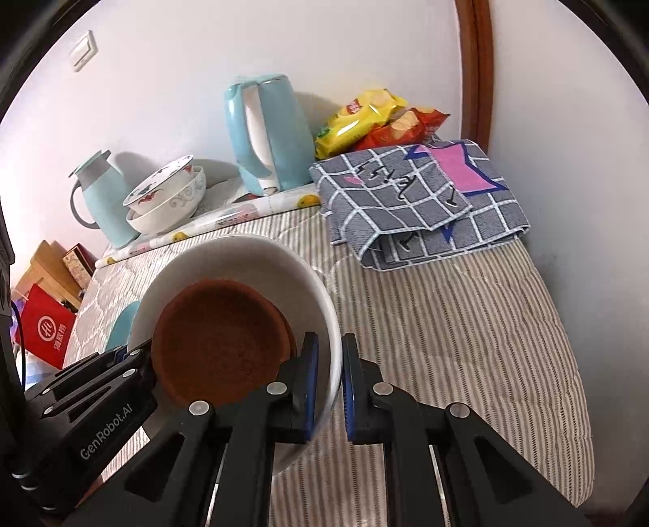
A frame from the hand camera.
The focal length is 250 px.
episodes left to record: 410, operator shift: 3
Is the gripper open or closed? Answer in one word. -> Open
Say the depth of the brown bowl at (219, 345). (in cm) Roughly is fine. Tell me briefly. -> Estimated at 12 centimetres.
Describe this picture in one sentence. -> A black gripper reaches over a cloth-covered table holding a white bowl with a brown dish in it, along with two blue jugs, patterned bowls, a folded cloth and two snack packets.
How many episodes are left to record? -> There are 410 episodes left to record.
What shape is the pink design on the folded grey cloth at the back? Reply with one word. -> Star
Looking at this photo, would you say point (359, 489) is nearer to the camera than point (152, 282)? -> no
